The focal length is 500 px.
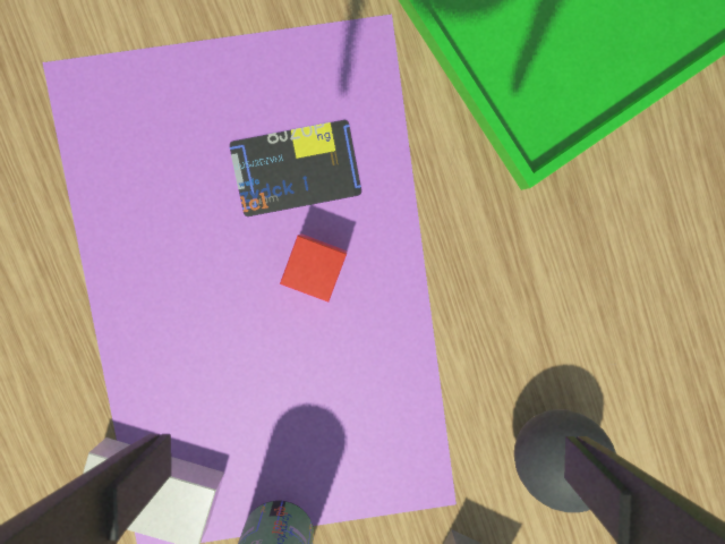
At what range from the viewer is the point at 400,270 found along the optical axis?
36.2 cm

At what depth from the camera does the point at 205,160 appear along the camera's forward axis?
351mm

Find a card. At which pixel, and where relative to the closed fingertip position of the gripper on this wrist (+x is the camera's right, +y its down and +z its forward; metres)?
(296, 168), offset (-0.048, -0.121, 0.223)

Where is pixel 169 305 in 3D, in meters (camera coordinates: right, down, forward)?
(-0.140, 0.024, 0.360)

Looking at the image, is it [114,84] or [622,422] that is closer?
[114,84]

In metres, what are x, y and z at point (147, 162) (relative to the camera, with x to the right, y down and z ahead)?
(-0.151, -0.077, 0.351)

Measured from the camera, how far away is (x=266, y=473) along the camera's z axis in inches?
14.70

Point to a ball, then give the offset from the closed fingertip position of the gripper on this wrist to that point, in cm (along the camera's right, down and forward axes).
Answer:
[548, 456], offset (11.8, 7.0, 19.0)

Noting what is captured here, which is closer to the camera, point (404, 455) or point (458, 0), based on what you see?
point (458, 0)

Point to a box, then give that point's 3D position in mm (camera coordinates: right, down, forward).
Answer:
(175, 501), at (-131, 160, 347)

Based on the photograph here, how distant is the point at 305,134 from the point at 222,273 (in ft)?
0.380

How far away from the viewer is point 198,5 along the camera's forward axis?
342 millimetres

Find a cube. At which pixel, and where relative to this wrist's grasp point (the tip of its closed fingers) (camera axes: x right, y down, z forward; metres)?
(313, 268), offset (-0.033, -0.050, 0.196)

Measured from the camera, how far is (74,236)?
355 mm

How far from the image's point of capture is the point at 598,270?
0.366 metres

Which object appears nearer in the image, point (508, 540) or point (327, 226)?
point (327, 226)

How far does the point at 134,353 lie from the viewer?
363mm

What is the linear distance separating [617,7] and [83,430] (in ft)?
1.602

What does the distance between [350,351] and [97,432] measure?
0.643 ft

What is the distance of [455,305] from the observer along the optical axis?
0.366 meters

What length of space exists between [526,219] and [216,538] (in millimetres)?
333
